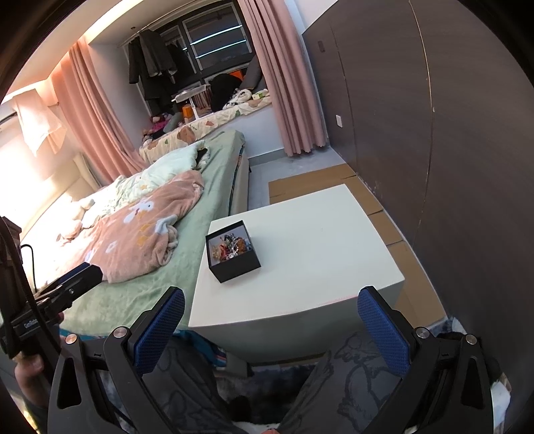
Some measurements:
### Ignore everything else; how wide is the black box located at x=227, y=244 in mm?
106 millimeters.

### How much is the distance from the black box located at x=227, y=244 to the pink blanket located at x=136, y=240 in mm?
330 millimeters.

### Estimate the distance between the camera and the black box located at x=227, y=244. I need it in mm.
482 millimeters.

